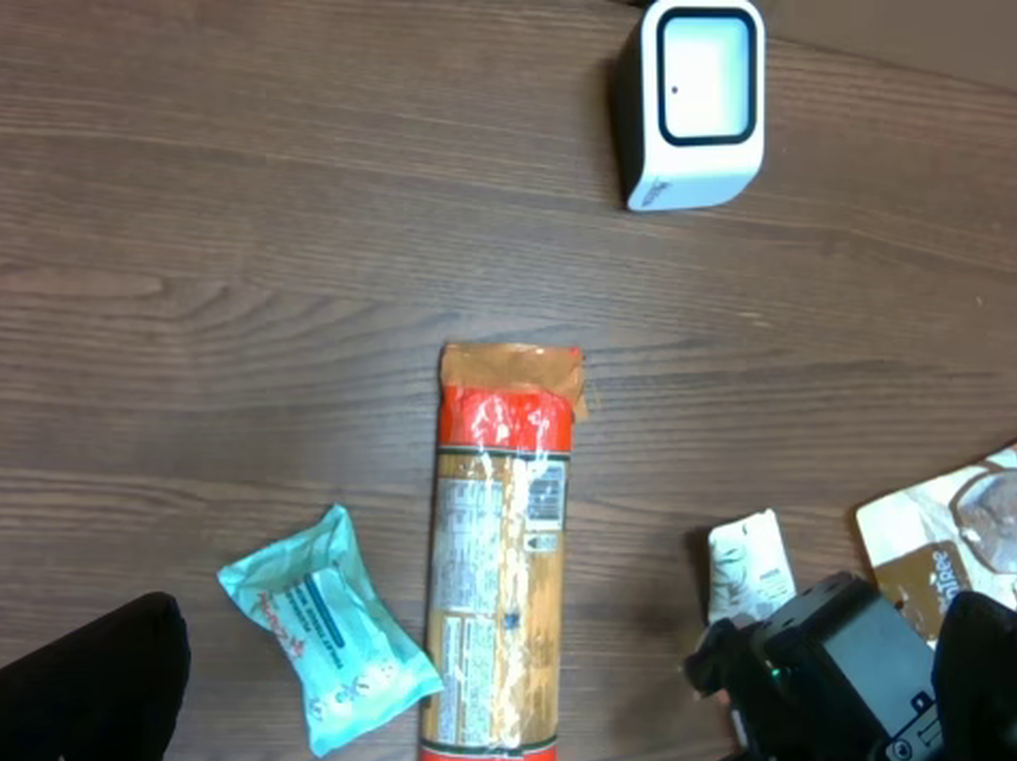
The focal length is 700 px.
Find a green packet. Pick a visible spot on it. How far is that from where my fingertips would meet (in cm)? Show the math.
Where the fingertips would meet: pixel (537, 634), depth ≈ 9.5 cm
Green packet: pixel (299, 588), depth ≈ 40.5 cm
Forward = object depth - fingertip depth = 40.5 - 9.5 = 31.0 cm
Right of the fingertips ≈ -14.2 cm
Down from the fingertips ≈ 8.3 cm
Straight-line distance = sqrt(forward^2 + right^2 + down^2) = sqrt(31.0^2 + (-14.2)^2 + 8.3^2) = 35.1 cm
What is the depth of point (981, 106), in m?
0.611
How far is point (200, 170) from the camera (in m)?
0.451
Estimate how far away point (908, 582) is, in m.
0.522
